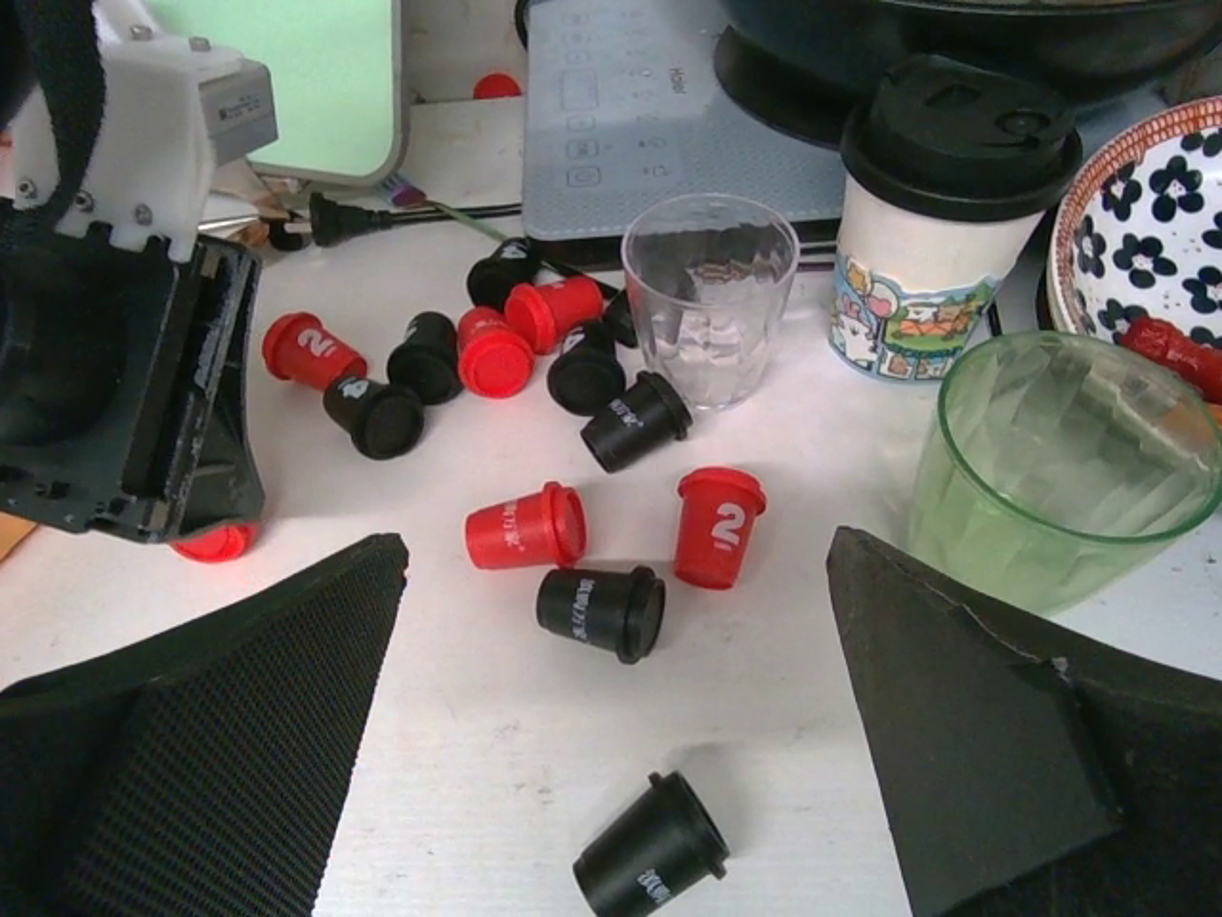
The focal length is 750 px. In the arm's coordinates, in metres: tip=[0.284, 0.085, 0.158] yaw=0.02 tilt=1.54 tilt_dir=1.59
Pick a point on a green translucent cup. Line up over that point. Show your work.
Green translucent cup: at (1072, 459)
Spot straight below the gripper: (639, 771)
Gap right in the picture: about 0.167 m
Gap up in the picture: about 0.097 m
Picture right, in the arm's axes = (cos(yaw), sin(yaw)) = (cos(0.02), sin(0.02)) = (1.000, 0.020)
Picture up, in the arm's axes = (-sin(yaw), cos(yaw)) = (-0.020, 1.000)
Move = gap right * picture right + gap up * picture up = 0.167 * (1.000, 0.020) + 0.097 * (-0.020, 1.000) = (0.165, 0.100) m
Goal = tip + move = (0.284, 0.085) + (0.165, 0.100) = (0.449, 0.185) m
Length of the move = sqrt(0.165^2 + 0.100^2) = 0.193 m
Lined up before moving (within 0.02 m)? 0.193 >= 0.02, so no
